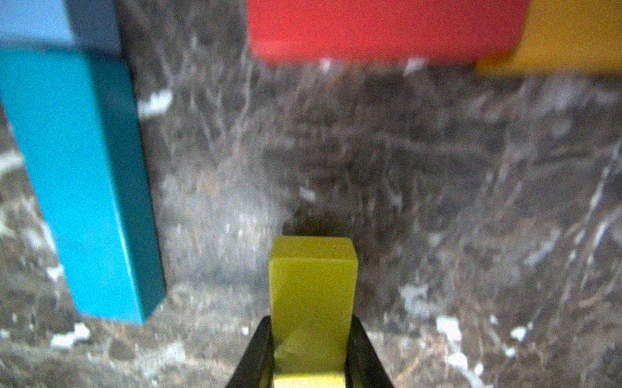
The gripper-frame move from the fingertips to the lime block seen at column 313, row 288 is 0 centimeters right, 3 centimeters up and 1 centimeter back.
